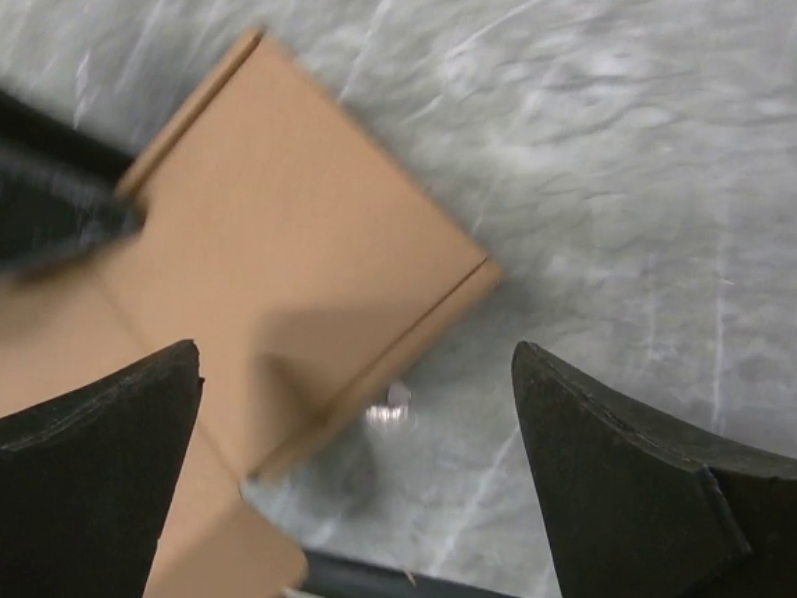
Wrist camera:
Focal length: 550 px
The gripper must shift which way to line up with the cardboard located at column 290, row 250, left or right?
Left

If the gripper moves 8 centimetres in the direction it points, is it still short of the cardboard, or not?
Nope

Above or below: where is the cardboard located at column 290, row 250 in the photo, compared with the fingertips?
Above

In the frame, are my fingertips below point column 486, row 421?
Nope

